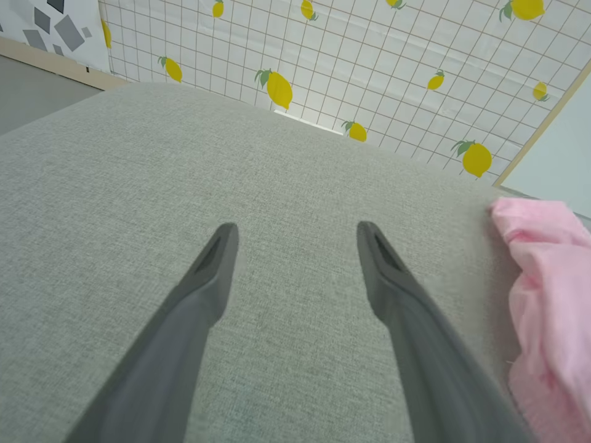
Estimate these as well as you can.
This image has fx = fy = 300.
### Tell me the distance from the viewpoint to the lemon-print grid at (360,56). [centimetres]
From where the picture was taken, the lemon-print grid at (360,56) is about 74.0cm away.

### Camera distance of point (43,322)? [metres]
The estimated depth of point (43,322) from the camera is 0.141m.

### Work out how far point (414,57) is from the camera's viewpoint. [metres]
Point (414,57) is at a depth of 0.715m.

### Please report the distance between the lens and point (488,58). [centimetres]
The distance between the lens and point (488,58) is 68.1cm.

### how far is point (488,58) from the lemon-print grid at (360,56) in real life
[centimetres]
The straight-line distance between the lemon-print grid at (360,56) and point (488,58) is 29.1cm.

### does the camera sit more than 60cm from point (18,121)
yes

